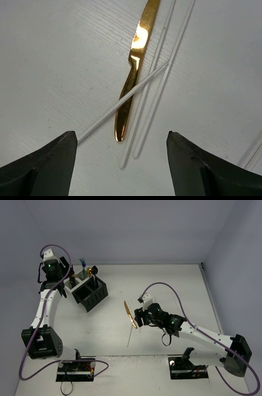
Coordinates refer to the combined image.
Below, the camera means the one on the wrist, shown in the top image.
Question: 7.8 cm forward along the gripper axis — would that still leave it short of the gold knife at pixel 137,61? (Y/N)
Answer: Y

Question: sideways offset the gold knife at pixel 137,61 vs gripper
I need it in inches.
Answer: 0.8 in right

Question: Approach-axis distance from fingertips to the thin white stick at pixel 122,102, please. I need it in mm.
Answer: roughly 107 mm

